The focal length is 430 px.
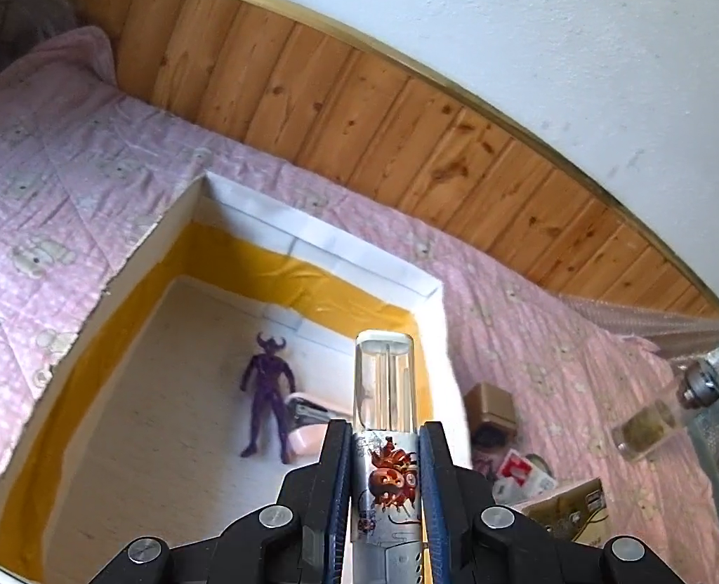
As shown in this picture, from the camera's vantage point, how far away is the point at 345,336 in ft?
1.346

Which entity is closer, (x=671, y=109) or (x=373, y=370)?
(x=373, y=370)

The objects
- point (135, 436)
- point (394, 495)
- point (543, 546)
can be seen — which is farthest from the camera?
point (135, 436)

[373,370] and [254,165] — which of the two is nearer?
[373,370]

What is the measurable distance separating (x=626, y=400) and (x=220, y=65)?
876 mm

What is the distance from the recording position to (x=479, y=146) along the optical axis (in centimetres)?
63.0

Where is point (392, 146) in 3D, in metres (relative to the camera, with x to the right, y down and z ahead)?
(0.048, -0.225, 0.642)

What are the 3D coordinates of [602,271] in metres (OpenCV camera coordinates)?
(0.472, -0.046, 0.752)

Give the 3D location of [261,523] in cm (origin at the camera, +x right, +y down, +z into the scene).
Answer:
(-2.0, 4.4, 7.4)

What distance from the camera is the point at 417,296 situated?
37.1 cm

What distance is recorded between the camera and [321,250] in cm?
35.5

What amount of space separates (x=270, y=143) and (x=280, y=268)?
14.14 inches

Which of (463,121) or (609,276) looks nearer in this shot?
(463,121)

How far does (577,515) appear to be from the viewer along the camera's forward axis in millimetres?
125

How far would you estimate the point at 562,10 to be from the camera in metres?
0.483

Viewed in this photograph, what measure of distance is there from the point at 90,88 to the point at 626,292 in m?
1.051

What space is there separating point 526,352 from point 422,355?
1.048 feet

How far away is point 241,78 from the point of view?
582 millimetres

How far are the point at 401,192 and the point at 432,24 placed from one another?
0.903 feet

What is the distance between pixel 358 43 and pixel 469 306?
41.1 centimetres

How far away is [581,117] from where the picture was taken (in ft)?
1.915

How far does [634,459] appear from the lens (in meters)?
0.530

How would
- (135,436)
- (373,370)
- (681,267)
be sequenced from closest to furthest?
(373,370) < (135,436) < (681,267)
